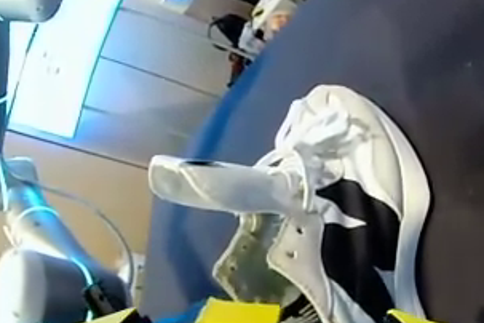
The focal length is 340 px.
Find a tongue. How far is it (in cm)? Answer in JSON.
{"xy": [240, 189], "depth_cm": 17.6}
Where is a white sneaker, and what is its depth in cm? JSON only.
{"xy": [333, 208], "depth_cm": 19.5}
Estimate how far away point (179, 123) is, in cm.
251.4
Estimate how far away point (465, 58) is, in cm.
21.1
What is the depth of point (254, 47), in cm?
248.2
